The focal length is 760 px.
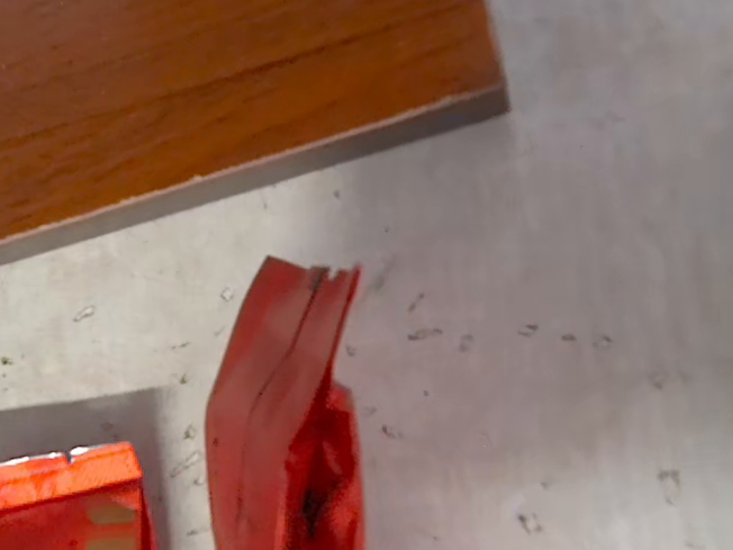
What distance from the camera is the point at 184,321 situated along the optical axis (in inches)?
6.35

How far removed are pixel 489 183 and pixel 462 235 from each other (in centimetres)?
1.0

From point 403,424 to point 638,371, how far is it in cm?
4.4

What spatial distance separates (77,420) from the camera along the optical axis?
0.545 feet

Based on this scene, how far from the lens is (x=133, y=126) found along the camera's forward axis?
0.491ft

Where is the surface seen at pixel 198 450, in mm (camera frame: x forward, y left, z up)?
(158, 36, -35)

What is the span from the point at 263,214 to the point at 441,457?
5.9 centimetres

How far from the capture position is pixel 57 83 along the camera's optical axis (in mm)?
155

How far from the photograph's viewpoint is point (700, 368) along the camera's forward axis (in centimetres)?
13.7

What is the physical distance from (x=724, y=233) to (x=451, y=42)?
2.25 inches

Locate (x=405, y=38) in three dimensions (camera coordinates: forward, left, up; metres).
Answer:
(0.137, -0.006, 0.039)

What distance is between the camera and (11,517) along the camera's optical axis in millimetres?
155

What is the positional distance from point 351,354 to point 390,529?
3.3cm

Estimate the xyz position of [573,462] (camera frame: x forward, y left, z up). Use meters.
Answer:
(0.140, -0.037, -0.032)

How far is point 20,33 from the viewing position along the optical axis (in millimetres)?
158

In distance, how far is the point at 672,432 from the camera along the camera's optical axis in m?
0.137

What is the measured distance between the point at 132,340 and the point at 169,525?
0.127 feet

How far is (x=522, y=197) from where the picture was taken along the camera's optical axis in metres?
0.146
